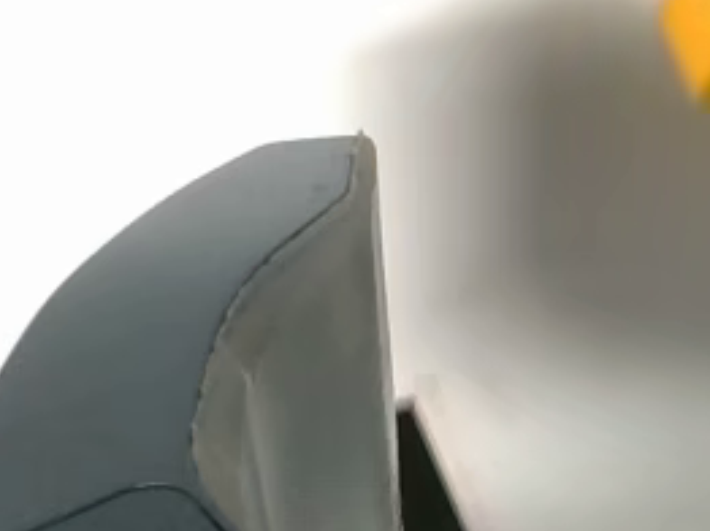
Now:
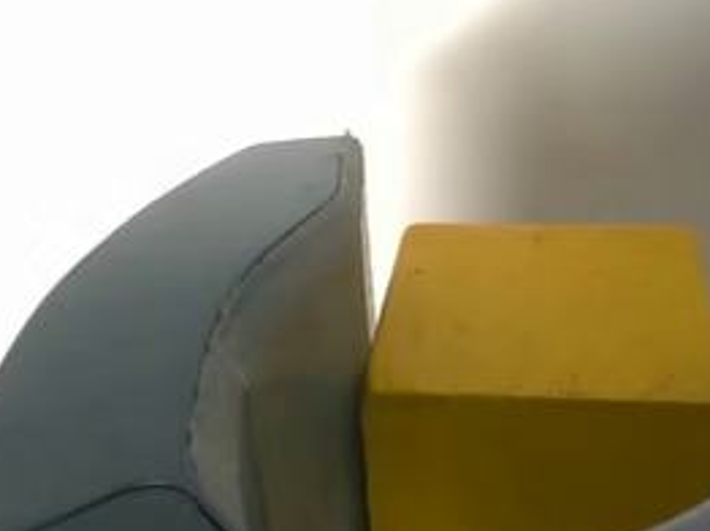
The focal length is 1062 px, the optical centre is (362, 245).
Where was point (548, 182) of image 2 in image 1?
[666, 104]
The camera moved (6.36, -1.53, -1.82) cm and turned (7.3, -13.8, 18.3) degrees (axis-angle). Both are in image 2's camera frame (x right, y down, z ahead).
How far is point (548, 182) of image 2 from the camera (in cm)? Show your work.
Same point in image 1: (666, 104)
Lens distortion: small
With the camera's turn undone = (666, 104) rotated by (-7.3, 13.8, -18.3) degrees = (912, 93)
Shift in x = 912 − 548 = 364 px
Pixels from centre = 912 − 362 = 550 px
Depth = (focal length × move right − pixels from centre × move ahead) / shift = (1062 × 6.36 − 550 × (-1.82)) / 364 = (6754.32 − (-1001)) / 364 = 7755.32 / 364 = 21.3 cm
